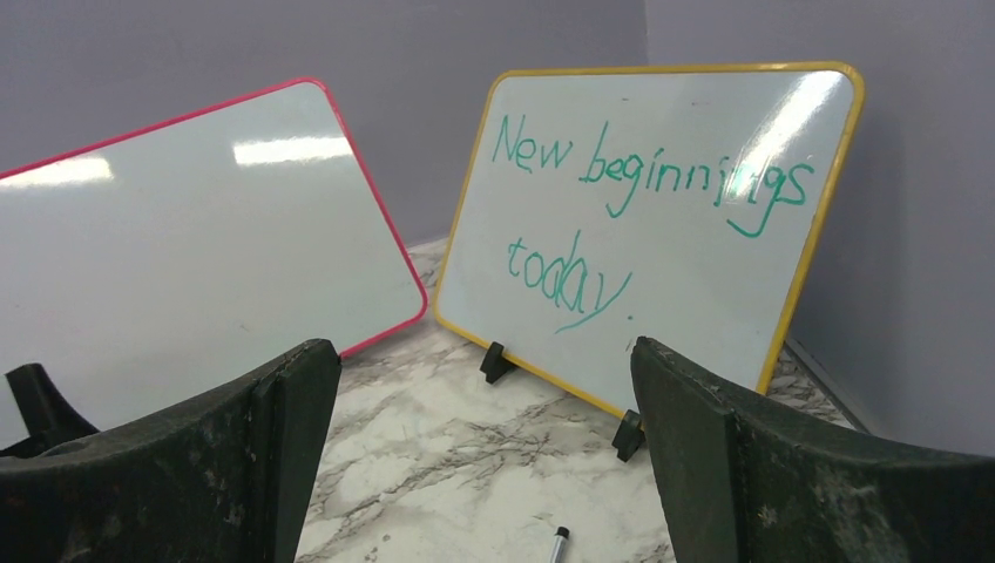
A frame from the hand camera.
Operator: Does the marker appear on the right-hand side relative to the gripper?
1. No
2. Yes
Robot: 2. Yes
Operator: How far left or right should I steer the arm to line up with the whiteboard at (651, 175)?
1. 12.7 centimeters left
2. 12.7 centimeters right
Robot: 2. 12.7 centimeters right
